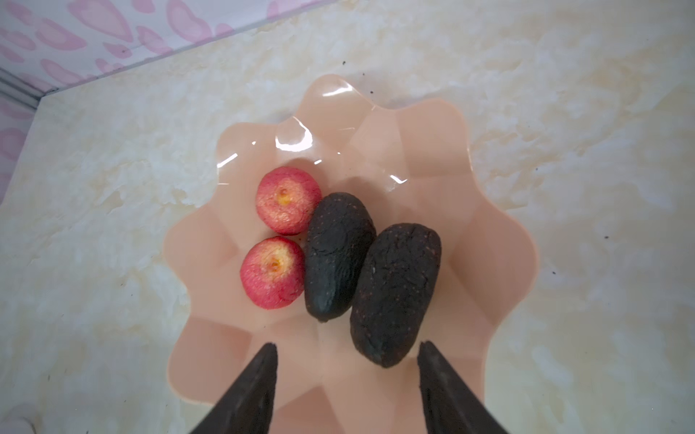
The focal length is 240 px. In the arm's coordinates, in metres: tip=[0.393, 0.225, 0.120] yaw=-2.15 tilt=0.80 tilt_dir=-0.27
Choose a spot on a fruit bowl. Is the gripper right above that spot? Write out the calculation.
Fruit bowl: pixel (394, 157)
Going straight down, the gripper lands at: (368, 334)
Gap right in the image ~ 0.019 m
Gap up in the image ~ 0.120 m
Image right, in the arm's axes = (cos(yaw), sin(yaw)) = (cos(-2.15), sin(-2.15)) = (-0.547, -0.837)
Image up, in the arm's axes = (-sin(yaw), cos(yaw)) = (0.837, -0.547)
Move = gap right * image right + gap up * image up = 0.019 * (-0.547, -0.837) + 0.120 * (0.837, -0.547) = (0.090, -0.082) m
Target = tip + move = (0.393, 0.225) + (0.090, -0.082) = (0.483, 0.143) m
Length of the move = sqrt(0.090**2 + (-0.082)**2) = 0.122 m
Lined up (within 0.02 m)? 0.122 >= 0.02, so no
